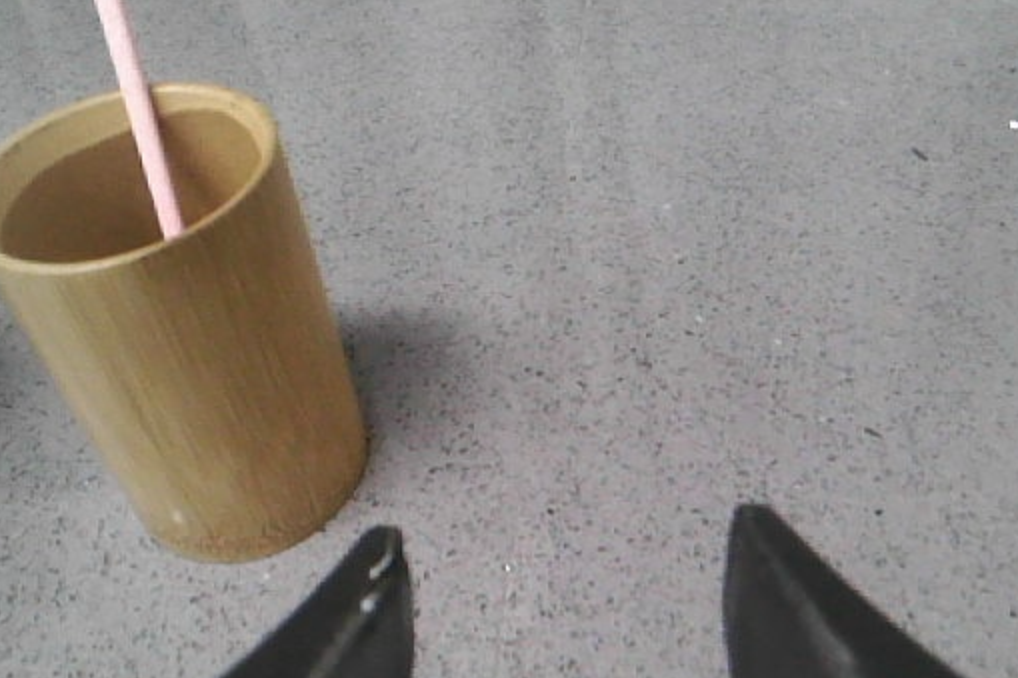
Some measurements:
The longest side of the yellow-brown bamboo holder at (x=191, y=349) is approximately 14.7 cm.
A gripper closing on the yellow-brown bamboo holder at (x=191, y=349) needs an opening of about 7.6 cm.
